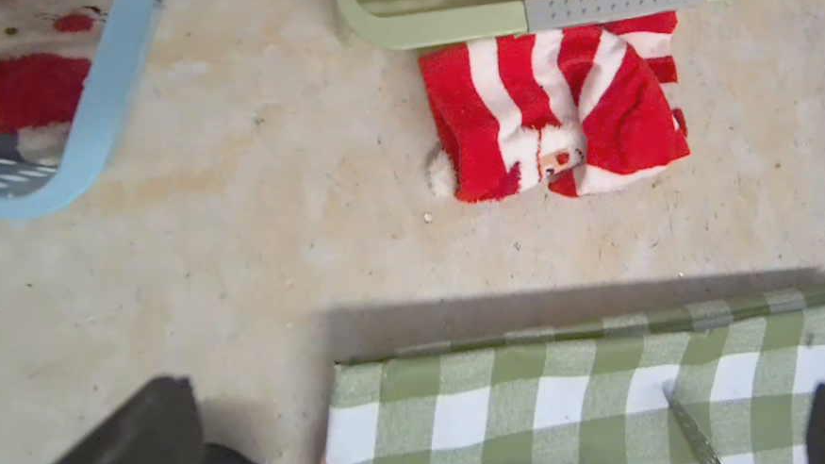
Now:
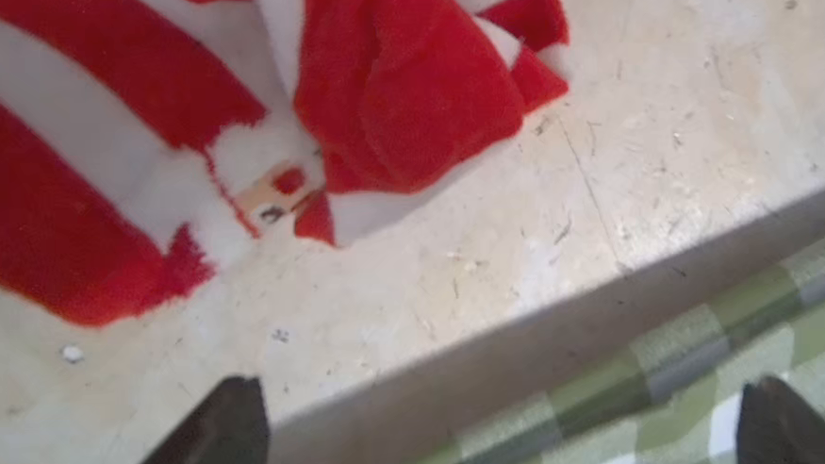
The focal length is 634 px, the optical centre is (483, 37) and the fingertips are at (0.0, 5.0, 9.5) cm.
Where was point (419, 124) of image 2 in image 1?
[641, 144]
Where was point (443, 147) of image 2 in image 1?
[643, 160]
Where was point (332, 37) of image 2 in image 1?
[619, 95]
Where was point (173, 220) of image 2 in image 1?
[515, 158]
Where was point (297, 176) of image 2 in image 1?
[566, 157]
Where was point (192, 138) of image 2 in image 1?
[533, 125]
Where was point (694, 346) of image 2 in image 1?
[717, 314]
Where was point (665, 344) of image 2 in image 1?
[702, 309]
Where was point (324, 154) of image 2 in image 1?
[585, 149]
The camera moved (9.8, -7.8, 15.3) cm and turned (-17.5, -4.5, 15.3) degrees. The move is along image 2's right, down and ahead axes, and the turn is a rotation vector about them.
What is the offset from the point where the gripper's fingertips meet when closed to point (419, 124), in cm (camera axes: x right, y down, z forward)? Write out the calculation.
In image 1: (641, 144)
Lens distortion: small
With the camera's turn undone = (641, 144) rotated by (17.5, 4.5, -15.3) degrees = (693, -103)
Shift in x = 693 − 419 = 274 px
Pixels from centre = 693 − 483 = 210 px
Depth = (focal length × move right − pixels from centre × move ahead) / shift = (634 × 9.8 − 210 × 15.3) / 274 = (6213.2 − 3213) / 274 = 3000.2 / 274 = 10.9 cm
Right of the camera = (x − centre x) × depth / focal length = (419 − 483) × 10.9 / 634 = -1.1 cm
Down from the camera = (y − centre y) × depth / focal length = (124 − 37) × 10.9 / 634 = 1.5 cm
Offset = (right, down, depth) − fingertips = (-1.1, 1.5, 10.9) − (0.0, 5.0, 9.5) = (-1.1, -3.5, 1.4) cm
Between the fingers? no
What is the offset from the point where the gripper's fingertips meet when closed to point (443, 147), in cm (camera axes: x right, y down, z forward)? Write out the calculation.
In image 1: (643, 160)
Lens distortion: small
With the camera's turn undone = (643, 160) rotated by (17.5, 4.5, -15.3) degrees = (698, -87)
Shift in x = 698 − 443 = 255 px
Pixels from centre = 698 − 483 = 215 px
Depth = (focal length × move right − pixels from centre × move ahead) / shift = (634 × 9.8 − 215 × 15.3) / 255 = (6213.2 − 3289.5) / 255 = 2923.7 / 255 = 11.5 cm
Right of the camera = (x − centre x) × depth / focal length = (443 − 483) × 11.5 / 634 = -0.7 cm
Down from the camera = (y − centre y) × depth / focal length = (147 − 37) × 11.5 / 634 = 2.0 cm
Offset = (right, down, depth) − fingertips = (-0.7, 2.0, 11.5) − (0.0, 5.0, 9.5) = (-0.7, -3.0, 2.0) cm
Between the fingers? no
